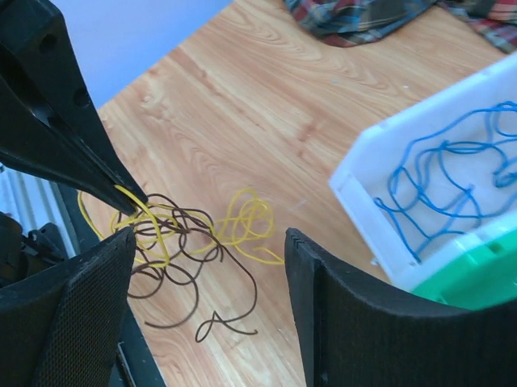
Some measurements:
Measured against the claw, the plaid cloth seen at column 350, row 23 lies right.
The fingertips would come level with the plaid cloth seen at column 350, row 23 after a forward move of 15 inches.
